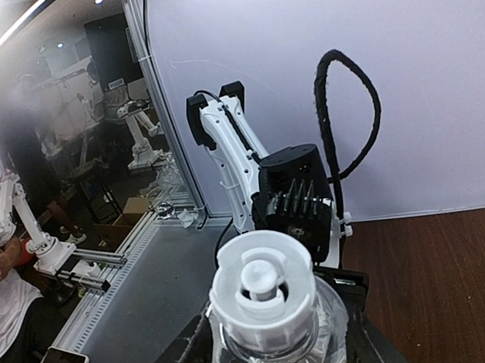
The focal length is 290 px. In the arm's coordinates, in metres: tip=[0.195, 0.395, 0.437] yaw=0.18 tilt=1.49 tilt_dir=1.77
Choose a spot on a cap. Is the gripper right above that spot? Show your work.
Cap: at (263, 294)
Where the gripper would land: (279, 329)
Offset right in the picture: about 0.001 m
Offset up in the picture: about -0.006 m (measured in the arm's xy plane; from this camera angle, the point appears above the landing spot)
Picture right, in the arm's axes = (cos(yaw), sin(yaw)) = (cos(0.18), sin(0.18)) = (0.984, 0.179)
Picture up, in the arm's axes = (-sin(yaw), cos(yaw)) = (-0.179, 0.984)
Move = offset right * picture right + offset up * picture up = 0.001 * (0.984, 0.179) + (-0.006) * (-0.179, 0.984) = (0.002, -0.006) m
New position = tip + move = (0.195, 0.395) + (0.002, -0.006) = (0.197, 0.389) m
Length of the move = sqrt(0.002^2 + (-0.006)^2) = 0.006 m
Lined up (within 0.02 m)? 0.006 < 0.02, so yes
